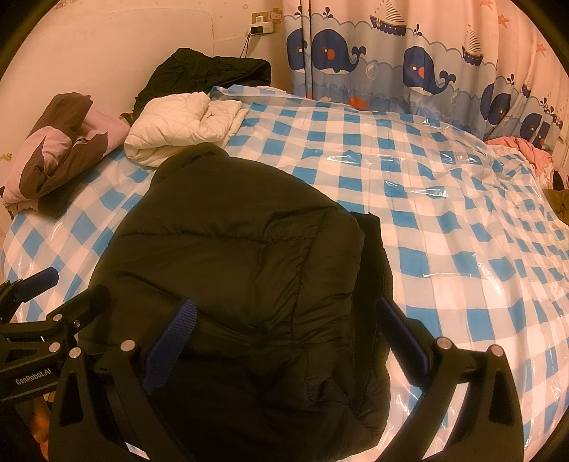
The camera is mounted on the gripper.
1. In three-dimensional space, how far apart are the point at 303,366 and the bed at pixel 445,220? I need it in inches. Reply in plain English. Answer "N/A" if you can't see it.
A straight line from the point at 303,366 to the bed at pixel 445,220 would be 16.5 inches long.
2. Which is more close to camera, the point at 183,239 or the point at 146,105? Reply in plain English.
Of the point at 183,239 and the point at 146,105, the shallower in depth is the point at 183,239.
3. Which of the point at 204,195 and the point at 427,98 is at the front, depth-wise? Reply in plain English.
Of the point at 204,195 and the point at 427,98, the camera is closer to the point at 204,195.
